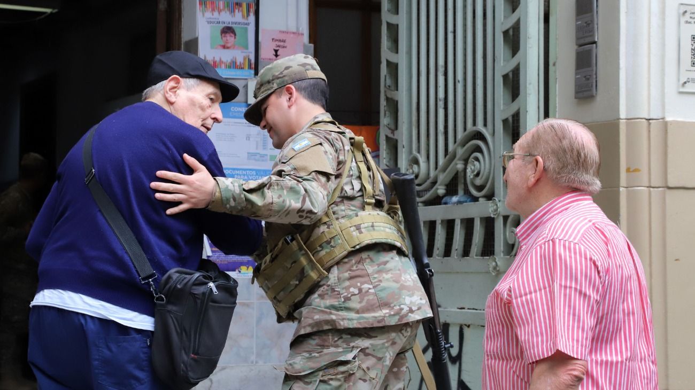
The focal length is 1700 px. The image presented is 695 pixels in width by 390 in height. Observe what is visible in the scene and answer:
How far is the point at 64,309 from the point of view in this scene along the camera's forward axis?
179 inches

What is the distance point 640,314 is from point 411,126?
567 centimetres

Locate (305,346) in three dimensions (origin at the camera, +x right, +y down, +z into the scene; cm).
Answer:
(-14, 50, 564)

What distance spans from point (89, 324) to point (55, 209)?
0.59 m

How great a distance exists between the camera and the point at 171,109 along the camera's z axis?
204 inches

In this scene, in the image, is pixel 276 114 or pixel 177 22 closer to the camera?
pixel 276 114

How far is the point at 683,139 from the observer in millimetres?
7723

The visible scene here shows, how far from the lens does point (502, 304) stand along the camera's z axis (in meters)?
4.25

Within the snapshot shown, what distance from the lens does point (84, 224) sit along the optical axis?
4633 mm

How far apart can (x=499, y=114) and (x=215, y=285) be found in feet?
13.1

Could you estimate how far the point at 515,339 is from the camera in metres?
4.23

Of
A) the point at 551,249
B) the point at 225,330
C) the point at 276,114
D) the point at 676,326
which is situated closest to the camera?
the point at 551,249

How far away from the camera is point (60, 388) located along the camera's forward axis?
4664 millimetres

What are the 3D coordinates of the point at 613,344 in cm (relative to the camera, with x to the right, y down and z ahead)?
(64, 36, 411)

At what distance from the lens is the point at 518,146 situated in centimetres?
452

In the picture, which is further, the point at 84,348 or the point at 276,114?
the point at 276,114

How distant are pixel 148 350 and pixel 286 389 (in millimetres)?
1088

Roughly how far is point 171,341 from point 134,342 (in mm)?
106

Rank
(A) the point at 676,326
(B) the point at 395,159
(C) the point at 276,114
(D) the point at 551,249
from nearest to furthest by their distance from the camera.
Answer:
(D) the point at 551,249
(C) the point at 276,114
(A) the point at 676,326
(B) the point at 395,159

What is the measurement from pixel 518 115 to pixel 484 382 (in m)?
4.17

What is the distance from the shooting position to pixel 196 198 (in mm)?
4781

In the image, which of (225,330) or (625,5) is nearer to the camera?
(225,330)

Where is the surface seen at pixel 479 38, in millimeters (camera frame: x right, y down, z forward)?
(685, -812, 8852)
